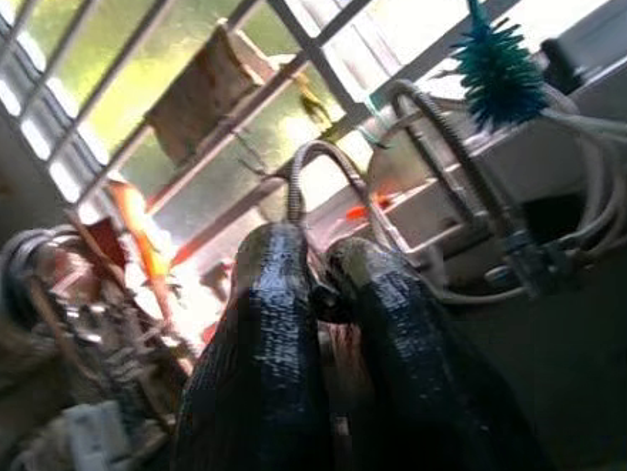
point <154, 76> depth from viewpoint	0.911 metres
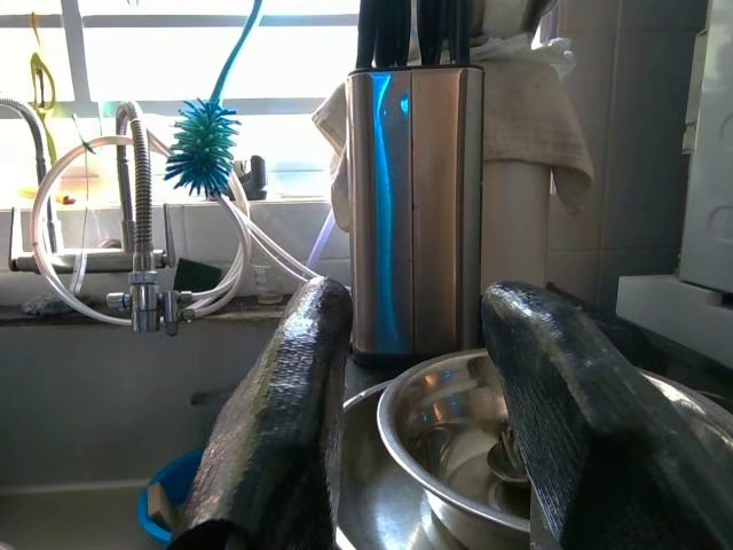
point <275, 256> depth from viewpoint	0.527 metres
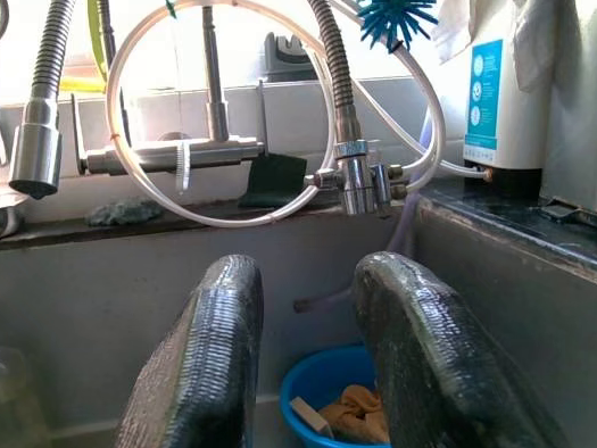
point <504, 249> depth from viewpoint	0.364 metres
